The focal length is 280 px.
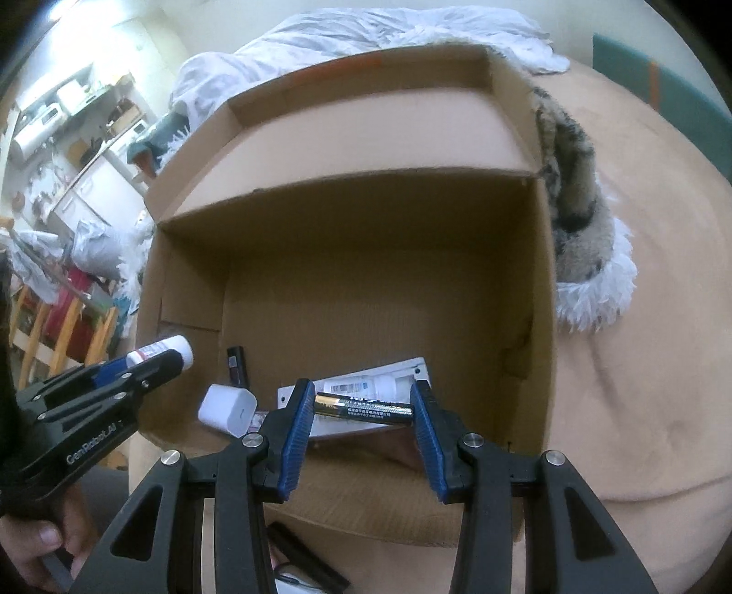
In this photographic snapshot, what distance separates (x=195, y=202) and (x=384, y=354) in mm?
192

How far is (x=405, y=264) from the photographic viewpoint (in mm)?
226

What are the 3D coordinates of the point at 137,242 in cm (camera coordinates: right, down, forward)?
(-37.7, -12.4, 34.4)

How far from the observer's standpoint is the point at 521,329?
0.492ft

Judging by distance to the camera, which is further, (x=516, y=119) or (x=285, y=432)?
(x=516, y=119)

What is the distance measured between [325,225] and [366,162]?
6.7cm

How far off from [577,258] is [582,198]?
0.235ft

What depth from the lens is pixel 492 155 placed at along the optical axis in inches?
4.62

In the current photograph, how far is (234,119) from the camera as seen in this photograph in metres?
0.253

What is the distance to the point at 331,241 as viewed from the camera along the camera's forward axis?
22.5cm

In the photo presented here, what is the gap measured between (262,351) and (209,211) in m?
0.139

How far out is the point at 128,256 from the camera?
347 millimetres

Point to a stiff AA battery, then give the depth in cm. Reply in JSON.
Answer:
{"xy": [364, 408], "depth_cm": 12.4}

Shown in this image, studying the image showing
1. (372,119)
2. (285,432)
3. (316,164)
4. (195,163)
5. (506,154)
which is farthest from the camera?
(195,163)

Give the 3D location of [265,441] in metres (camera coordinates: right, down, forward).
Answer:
(-0.030, 0.038, 0.077)

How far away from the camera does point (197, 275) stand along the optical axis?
24.1cm

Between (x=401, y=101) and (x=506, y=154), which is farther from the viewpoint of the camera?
(x=401, y=101)

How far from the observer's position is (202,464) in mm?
68
